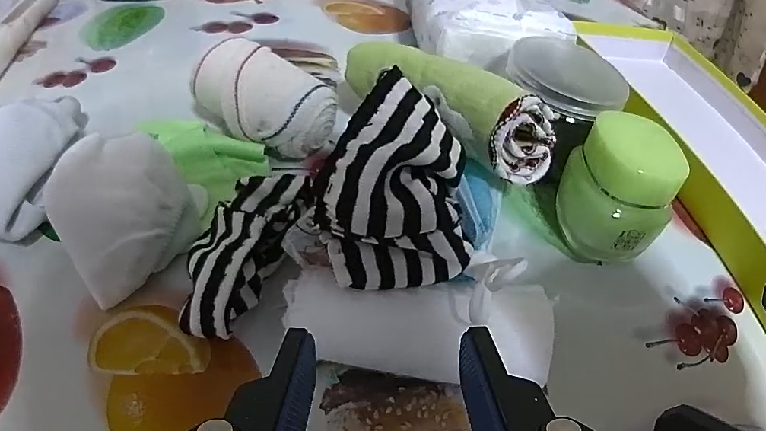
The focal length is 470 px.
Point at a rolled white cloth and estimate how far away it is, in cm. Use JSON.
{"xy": [264, 98], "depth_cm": 21.7}
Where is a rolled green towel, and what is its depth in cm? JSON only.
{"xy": [446, 90], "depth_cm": 19.5}
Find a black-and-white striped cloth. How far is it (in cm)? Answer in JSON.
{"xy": [386, 189], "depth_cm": 14.2}
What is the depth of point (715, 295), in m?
0.212
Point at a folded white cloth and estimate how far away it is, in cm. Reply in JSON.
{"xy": [424, 319], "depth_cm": 16.2}
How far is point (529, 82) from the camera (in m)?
0.219
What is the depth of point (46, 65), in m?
0.300
